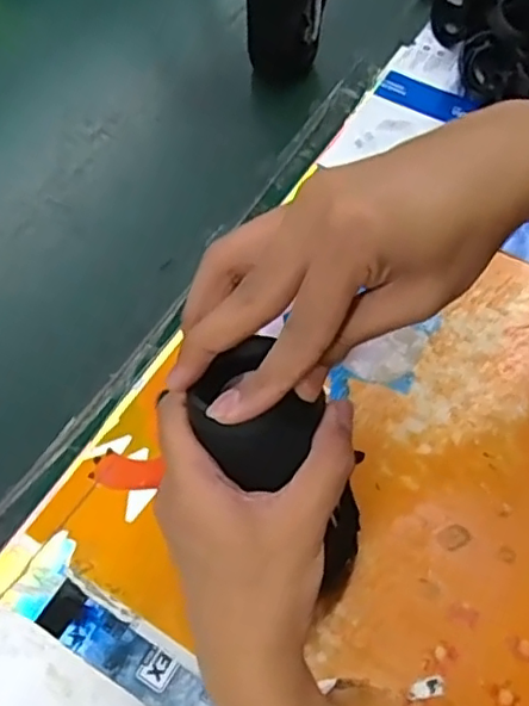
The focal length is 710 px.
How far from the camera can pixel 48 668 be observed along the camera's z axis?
1.371ft

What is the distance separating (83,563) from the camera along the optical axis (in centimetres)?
44.4

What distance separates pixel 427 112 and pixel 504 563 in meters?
0.40

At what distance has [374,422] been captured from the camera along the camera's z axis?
1.598ft

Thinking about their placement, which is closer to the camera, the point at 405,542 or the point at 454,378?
the point at 405,542

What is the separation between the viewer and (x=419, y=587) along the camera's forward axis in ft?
1.41

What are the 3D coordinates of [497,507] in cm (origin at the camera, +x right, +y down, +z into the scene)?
(14.9, 9.9, 45.3)

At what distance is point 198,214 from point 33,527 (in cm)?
28.3

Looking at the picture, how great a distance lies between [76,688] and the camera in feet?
1.35

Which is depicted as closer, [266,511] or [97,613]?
[266,511]

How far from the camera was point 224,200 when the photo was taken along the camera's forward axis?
600 mm

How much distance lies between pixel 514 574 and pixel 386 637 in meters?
0.09

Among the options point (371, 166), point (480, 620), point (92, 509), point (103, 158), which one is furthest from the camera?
point (103, 158)

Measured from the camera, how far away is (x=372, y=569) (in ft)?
1.43

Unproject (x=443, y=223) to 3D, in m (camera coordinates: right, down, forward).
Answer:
(0.074, -0.053, 0.293)

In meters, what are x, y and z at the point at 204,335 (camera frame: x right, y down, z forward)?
(-0.028, -0.008, 0.332)

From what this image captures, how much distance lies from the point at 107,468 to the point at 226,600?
181mm

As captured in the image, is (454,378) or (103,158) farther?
(103,158)

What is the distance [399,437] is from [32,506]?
9.80 inches

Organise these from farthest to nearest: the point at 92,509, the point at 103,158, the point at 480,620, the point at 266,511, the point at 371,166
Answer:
the point at 103,158, the point at 92,509, the point at 480,620, the point at 266,511, the point at 371,166

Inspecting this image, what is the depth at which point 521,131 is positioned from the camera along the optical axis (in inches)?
11.95

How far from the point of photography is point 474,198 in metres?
0.29

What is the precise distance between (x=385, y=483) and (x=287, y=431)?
155 millimetres
